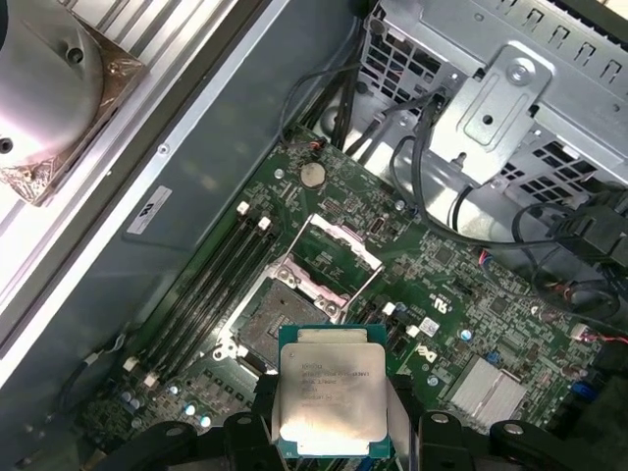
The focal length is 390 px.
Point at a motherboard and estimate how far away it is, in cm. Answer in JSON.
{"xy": [317, 244], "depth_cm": 31.3}
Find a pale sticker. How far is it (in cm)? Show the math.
Pixel: (162, 193)
Endpoints: (132, 234), (166, 187)
Size in the image = √((166 − 132)² + (234 − 187)²) = 58 px
Real size ≈ 3.1 cm
Depth = focal length × real size / size in the image = 390 × 3.1 / 58 = 20.8 cm
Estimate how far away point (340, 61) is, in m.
0.32
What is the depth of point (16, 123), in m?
0.29
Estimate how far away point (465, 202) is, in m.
0.33
